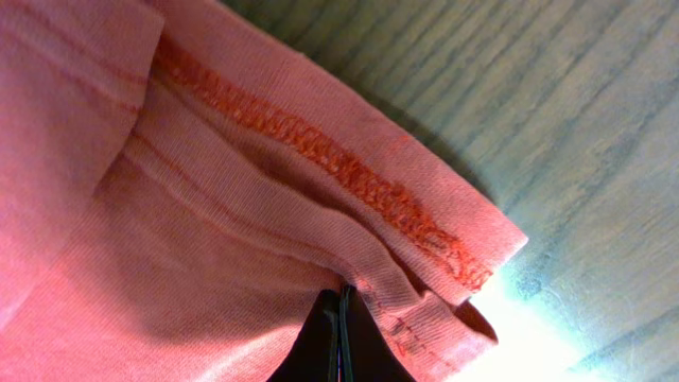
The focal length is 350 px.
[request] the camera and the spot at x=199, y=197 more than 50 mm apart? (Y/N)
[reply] Y.
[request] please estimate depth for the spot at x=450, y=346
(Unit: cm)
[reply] 10 cm.
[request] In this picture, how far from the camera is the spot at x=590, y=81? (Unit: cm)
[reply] 8 cm.
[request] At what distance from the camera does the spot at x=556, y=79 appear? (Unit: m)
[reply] 0.08 m.
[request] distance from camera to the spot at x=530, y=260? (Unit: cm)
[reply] 10 cm.
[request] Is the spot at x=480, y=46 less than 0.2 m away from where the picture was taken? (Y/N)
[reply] Y.
